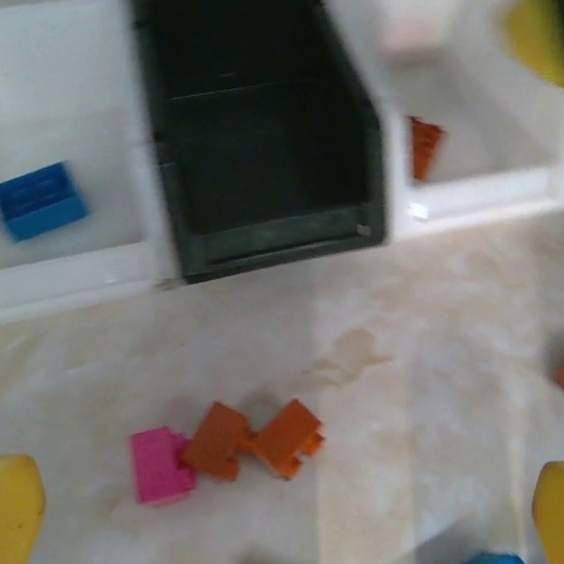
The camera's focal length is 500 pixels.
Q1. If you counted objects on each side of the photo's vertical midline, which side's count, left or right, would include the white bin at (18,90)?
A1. Left.

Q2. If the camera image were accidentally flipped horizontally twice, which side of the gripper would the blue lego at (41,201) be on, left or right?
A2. Left.

